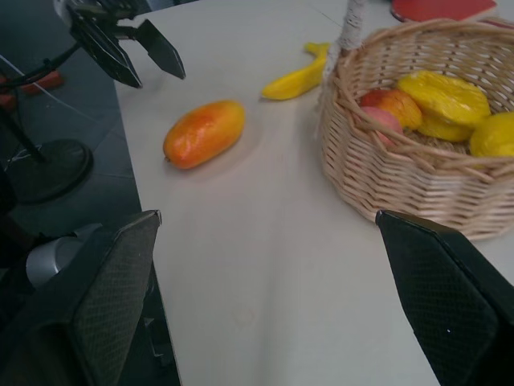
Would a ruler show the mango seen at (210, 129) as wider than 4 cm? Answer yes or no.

yes

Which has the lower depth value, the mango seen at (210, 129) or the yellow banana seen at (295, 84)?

the mango

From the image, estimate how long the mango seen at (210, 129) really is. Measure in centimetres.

10.5 cm

